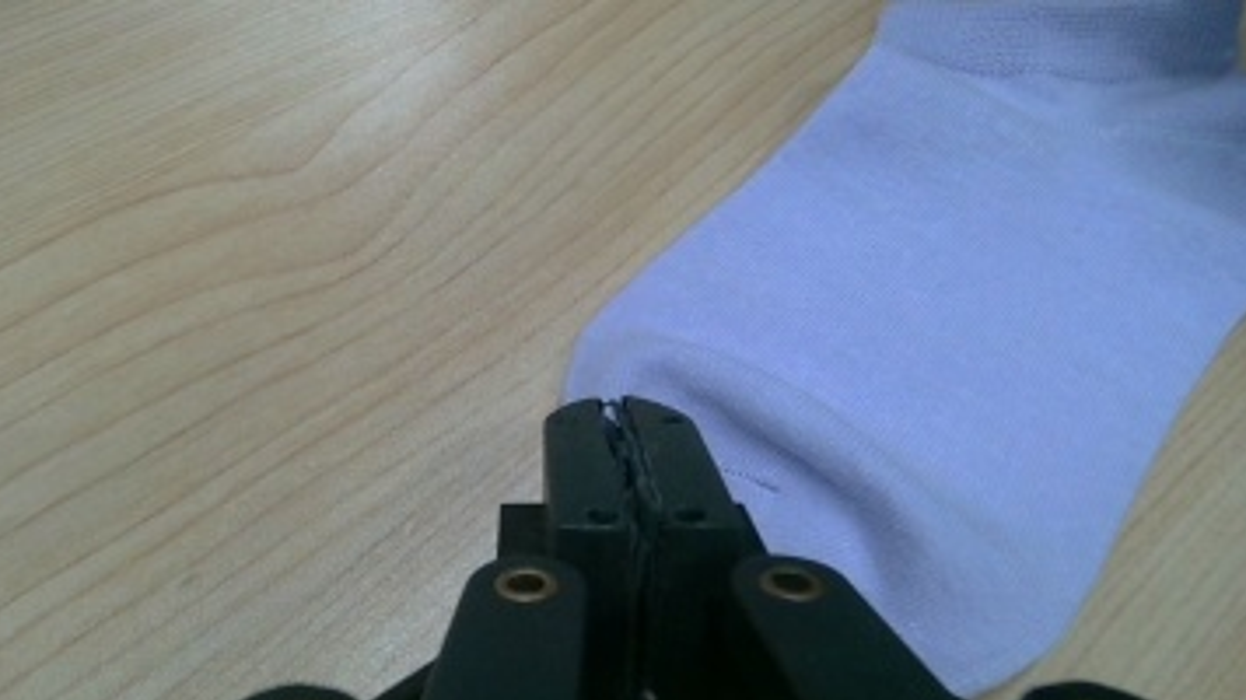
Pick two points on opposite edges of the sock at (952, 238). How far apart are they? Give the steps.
True size ≈ 8.1 cm
Edges: (807, 128), (1174, 407)
Apparent size = √((1174 - 807)² + (407 - 128)²) = 461 px
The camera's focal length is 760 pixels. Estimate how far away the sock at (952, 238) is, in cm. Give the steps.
Distance from the camera = focal length · true size / apparent size = 760 · 8.1 / 461 = 13.4 cm
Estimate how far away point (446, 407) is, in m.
0.123
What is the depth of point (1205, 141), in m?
0.149
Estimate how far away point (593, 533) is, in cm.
7.5
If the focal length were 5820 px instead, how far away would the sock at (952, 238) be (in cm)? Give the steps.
Distance from the camera = focal length · true size / apparent size = 5820 · 8.1 / 461 = 102.3 cm
